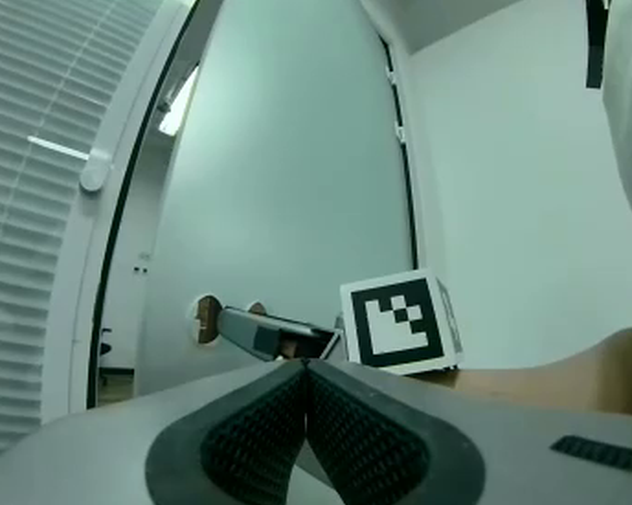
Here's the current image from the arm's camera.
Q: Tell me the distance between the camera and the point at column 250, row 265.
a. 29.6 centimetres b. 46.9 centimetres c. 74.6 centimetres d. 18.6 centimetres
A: b
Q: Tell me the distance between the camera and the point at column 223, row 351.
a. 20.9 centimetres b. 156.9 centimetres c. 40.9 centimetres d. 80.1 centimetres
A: c
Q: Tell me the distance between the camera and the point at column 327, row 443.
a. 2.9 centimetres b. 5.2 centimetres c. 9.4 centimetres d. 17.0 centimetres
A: c
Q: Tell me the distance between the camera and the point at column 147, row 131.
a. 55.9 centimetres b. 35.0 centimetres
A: b
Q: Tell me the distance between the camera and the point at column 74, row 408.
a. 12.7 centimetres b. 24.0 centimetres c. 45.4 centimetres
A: b
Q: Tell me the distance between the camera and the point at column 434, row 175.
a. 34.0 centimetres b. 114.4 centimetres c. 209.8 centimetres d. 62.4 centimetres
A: b
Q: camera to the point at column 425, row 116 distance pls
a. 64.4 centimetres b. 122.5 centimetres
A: b
